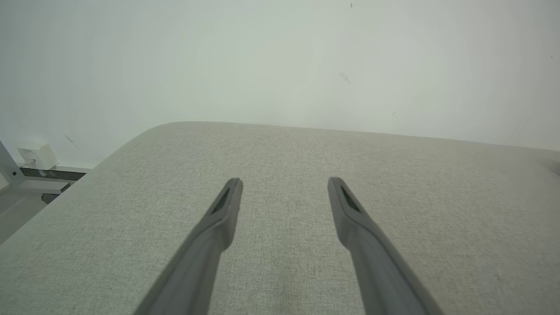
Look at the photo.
For the spot at pixel (176, 79) versus the spot at pixel (39, 153), the deeper object is the spot at pixel (39, 153).
In camera coordinates, the spot at pixel (257, 250) has a depth of 19.7 centimeters.
Relative to the camera, the spot at pixel (79, 112) sits at a depth of 67.6 centimeters.
From where the picture was taken, the spot at pixel (91, 100) is about 65.4 centimeters away.
In this photo, of the spot at pixel (164, 150) and the spot at pixel (495, 106), the more distant one is the spot at pixel (495, 106).
The segment joining the spot at pixel (176, 79) and the spot at pixel (91, 100) has a length of 30.3 centimeters.
